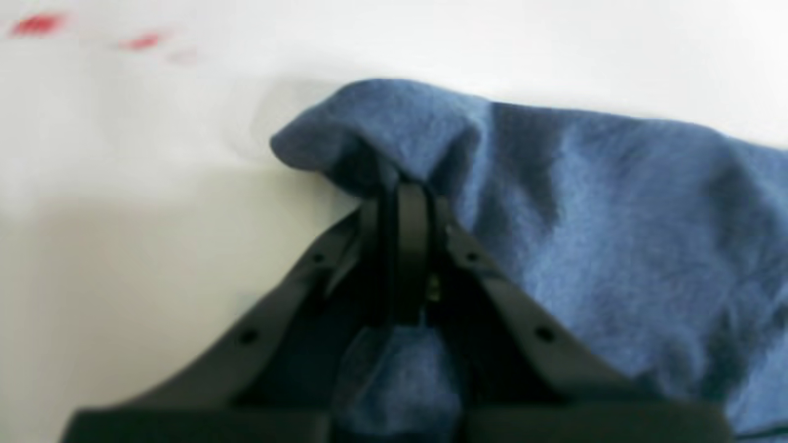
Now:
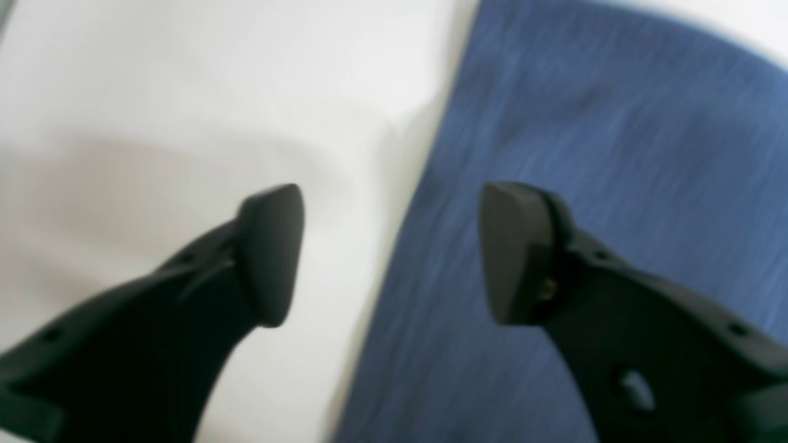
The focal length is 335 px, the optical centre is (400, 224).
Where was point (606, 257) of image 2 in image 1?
on the gripper
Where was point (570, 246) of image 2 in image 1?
on the gripper
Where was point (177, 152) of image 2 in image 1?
out of view
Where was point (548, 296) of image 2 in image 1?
on the gripper
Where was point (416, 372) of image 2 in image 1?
out of view
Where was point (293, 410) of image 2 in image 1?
out of view
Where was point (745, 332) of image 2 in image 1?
on the gripper
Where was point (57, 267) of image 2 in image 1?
out of view
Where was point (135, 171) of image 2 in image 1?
out of view
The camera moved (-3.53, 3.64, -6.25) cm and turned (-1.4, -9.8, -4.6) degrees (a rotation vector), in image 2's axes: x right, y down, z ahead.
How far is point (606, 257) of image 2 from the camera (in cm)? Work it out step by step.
Same point in image 1: it moves with the camera, so can't triangulate
Estimated depth ≈ 7.5 cm
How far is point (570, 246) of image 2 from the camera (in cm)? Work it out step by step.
Same point in image 1: it moves with the camera, so can't triangulate
Estimated depth ≈ 7.6 cm
